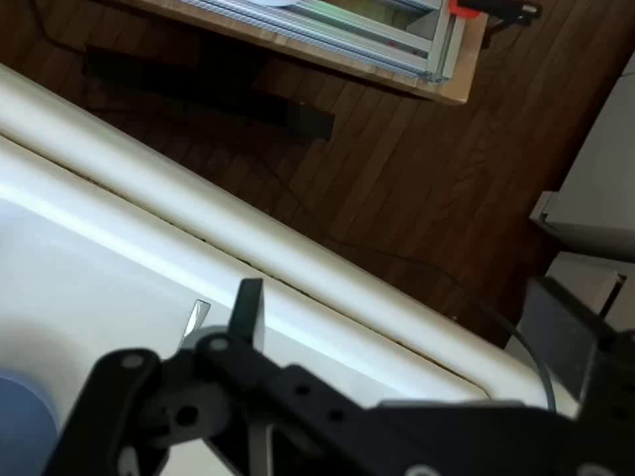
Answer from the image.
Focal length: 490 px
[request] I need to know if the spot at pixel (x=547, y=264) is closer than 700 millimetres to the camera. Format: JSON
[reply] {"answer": false}
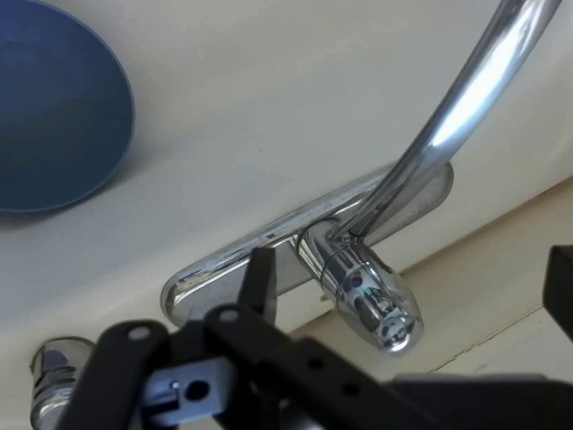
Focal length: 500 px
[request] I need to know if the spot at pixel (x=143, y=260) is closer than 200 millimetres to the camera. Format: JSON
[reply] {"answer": false}
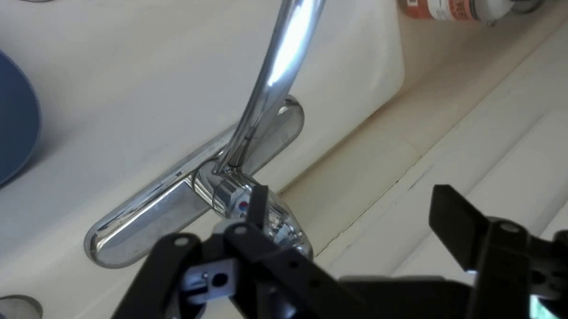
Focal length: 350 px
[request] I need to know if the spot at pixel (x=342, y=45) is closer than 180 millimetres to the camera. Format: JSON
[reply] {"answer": false}
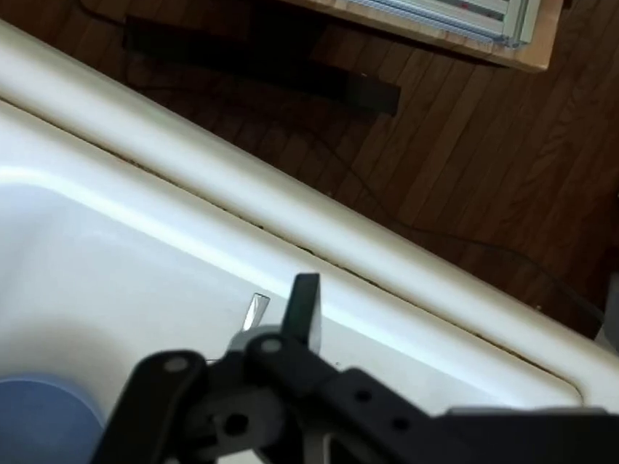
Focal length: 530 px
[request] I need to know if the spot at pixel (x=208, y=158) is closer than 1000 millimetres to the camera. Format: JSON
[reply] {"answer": true}
